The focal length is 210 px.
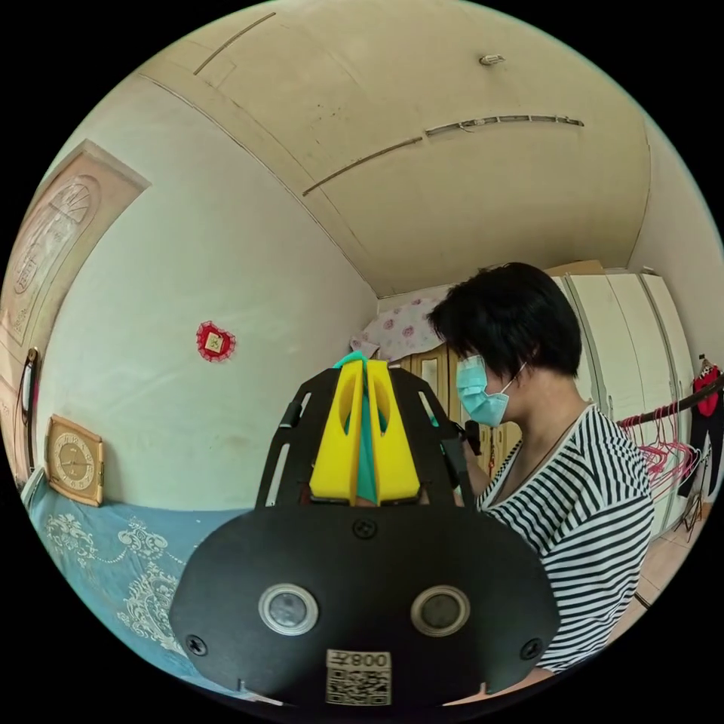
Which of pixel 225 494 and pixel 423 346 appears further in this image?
pixel 423 346

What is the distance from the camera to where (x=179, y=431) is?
4.341 ft

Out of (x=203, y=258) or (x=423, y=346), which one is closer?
(x=203, y=258)

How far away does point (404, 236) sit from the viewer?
2812mm

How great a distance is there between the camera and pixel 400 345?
3215mm

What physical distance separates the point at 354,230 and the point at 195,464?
3571 mm

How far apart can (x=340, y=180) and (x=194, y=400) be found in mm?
2979

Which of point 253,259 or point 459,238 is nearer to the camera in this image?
point 253,259

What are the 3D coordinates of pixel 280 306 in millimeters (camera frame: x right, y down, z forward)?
(-1004, -745, 2347)

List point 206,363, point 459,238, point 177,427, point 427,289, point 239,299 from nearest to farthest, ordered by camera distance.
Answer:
point 177,427, point 206,363, point 239,299, point 459,238, point 427,289

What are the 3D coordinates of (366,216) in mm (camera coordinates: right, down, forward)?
(22, -2184, 2574)

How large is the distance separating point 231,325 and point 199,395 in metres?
0.73

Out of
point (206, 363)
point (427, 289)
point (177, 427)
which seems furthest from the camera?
point (427, 289)

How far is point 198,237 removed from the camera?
1387 millimetres

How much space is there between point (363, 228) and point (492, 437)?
135.53 inches

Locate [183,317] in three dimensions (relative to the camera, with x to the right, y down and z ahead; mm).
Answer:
(-1550, -444, 1382)

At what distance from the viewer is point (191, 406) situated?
1454 millimetres

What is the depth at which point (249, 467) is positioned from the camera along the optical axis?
189.3cm

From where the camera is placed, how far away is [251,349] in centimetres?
202.1

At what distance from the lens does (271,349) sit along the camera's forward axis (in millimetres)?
2255

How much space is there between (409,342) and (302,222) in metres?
2.39

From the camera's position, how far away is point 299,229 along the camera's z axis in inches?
98.84

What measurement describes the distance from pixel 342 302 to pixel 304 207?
5.404 ft
